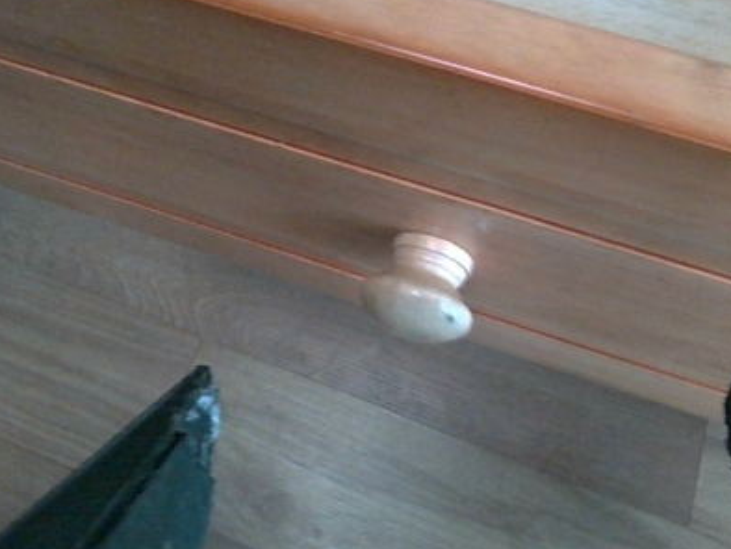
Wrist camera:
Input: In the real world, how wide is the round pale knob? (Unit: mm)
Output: 20mm
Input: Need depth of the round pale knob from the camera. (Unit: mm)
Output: 154mm
